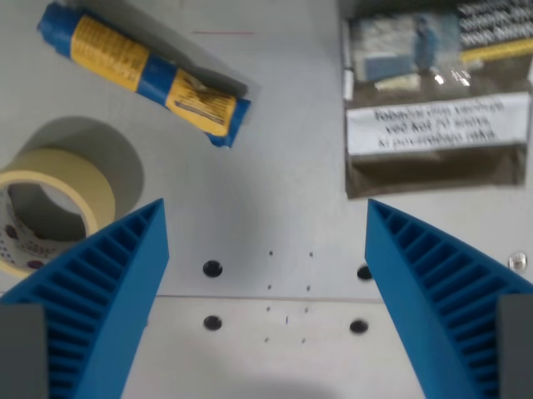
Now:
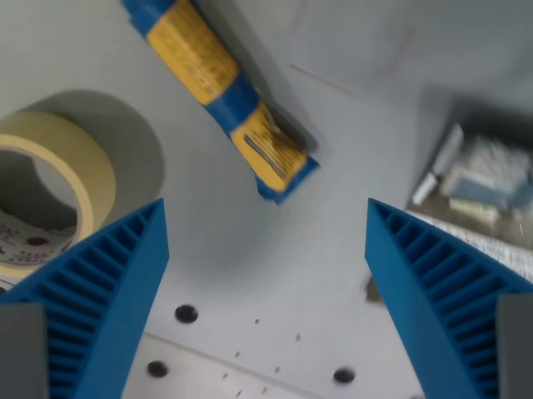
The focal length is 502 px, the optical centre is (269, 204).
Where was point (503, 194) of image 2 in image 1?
[407, 58]
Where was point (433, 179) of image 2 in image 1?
[350, 73]
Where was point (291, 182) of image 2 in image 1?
[230, 124]
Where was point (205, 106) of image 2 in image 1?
[137, 92]
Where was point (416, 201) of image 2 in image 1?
[348, 97]
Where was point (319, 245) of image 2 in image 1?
[289, 169]
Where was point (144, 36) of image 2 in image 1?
[69, 58]
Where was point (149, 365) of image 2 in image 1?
[204, 321]
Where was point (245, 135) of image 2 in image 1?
[175, 101]
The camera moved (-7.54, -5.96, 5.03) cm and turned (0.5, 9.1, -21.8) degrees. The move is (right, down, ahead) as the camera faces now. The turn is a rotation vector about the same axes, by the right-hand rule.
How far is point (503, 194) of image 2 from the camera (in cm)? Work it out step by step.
Match in image 1: (407, 58)
Lens distortion: small
With the camera's turn undone = (407, 58) rotated by (-0.5, -9.1, 21.8) degrees = (367, 113)
Shift in x = 367 - 503 = -136 px
Pixels from centre = 367 - 269 = 98 px
Depth = (focal length * move right - pixels from centre * move ahead) / shift = (502 * (-7.54) - 98 * 5.03) / (-136) = (-3785.08 - 492.94) / (-136) = -4278.02 / (-136) = 31.5 cm
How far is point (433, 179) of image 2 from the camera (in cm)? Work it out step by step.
Match in image 1: (350, 73)
Lens distortion: small
With the camera's turn undone = (350, 73) rotated by (-0.5, -9.1, 21.8) degrees = (312, 104)
Shift in x = 312 - 433 = -121 px
Pixels from centre = 312 - 269 = 43 px
Depth = (focal length * move right - pixels from centre * move ahead) / shift = (502 * (-7.54) - 43 * 5.03) / (-121) = (-3785.08 - 216.29) / (-121) = -4001.37 / (-121) = 33.1 cm
